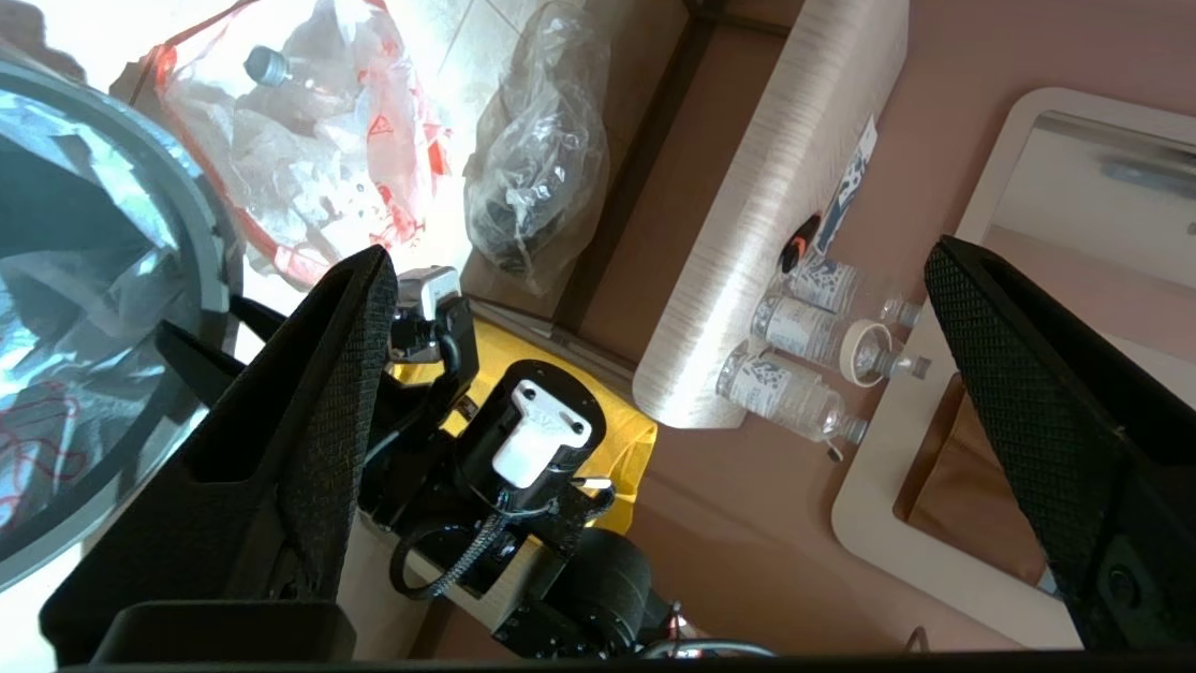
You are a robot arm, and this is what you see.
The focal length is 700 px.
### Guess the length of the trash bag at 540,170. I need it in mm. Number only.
359

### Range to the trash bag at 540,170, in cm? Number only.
86.2

